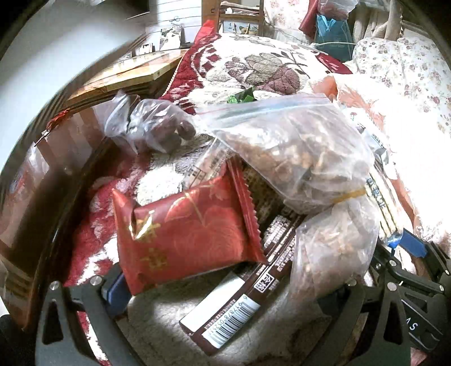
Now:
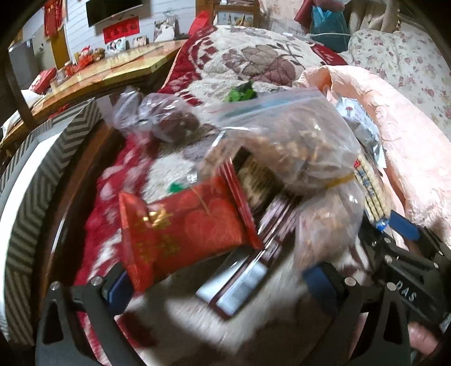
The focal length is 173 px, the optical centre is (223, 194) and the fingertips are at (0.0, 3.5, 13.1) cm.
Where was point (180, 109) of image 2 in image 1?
[174, 115]
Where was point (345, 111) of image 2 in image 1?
[349, 117]
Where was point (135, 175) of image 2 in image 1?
[124, 187]
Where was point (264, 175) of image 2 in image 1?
[262, 191]
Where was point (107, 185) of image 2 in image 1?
[96, 196]
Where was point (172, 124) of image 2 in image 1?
[164, 132]
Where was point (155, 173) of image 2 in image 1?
[144, 187]
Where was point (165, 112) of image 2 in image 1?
[157, 119]
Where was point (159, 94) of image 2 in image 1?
[153, 100]
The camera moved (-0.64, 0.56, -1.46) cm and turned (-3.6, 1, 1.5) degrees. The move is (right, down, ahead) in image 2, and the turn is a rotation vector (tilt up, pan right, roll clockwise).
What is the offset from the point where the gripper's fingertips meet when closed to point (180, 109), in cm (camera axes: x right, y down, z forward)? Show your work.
Same point in image 1: (174, 115)
Lens distortion: significant, but it mostly cancels in the depth
Corrected for the turn = (174, 115) rotated by (3.6, -1, -1.5) degrees = (167, 102)
Parallax in x = 167 − 180 = -13 px
Pixels from centre = 167 − 223 = -56 px
Depth = (focal length × move right − pixels from centre × move ahead) / parallax = (173 × (-0.64) − (-56) × (-1.46)) / (-13) = (-110.72 − 81.76) / (-13) = -192.48 / (-13) = 14.8 cm
Right of the camera ≈ -4.1 cm
Down from the camera ≈ -8.1 cm
Offset = (right, down, depth) − fingertips = (-4.1, -8.1, 14.8) − (0.0, 3.5, 13.1) = (-4.1, -11.6, 1.7) cm
Is that point where the fingertips would close? no
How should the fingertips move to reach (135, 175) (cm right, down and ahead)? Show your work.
Same point in image 1: (124, 187)
Lens distortion: too large to triangulate
Depth by eye ≈ 13.9 cm
Right of the camera ≈ -7.8 cm
Down from the camera ≈ -1.7 cm
Offset = (right, down, depth) − fingertips = (-7.8, -1.7, 13.9) − (0.0, 3.5, 13.1) = (-7.8, -5.2, 0.8) cm
Is that point where the fingertips would close? no
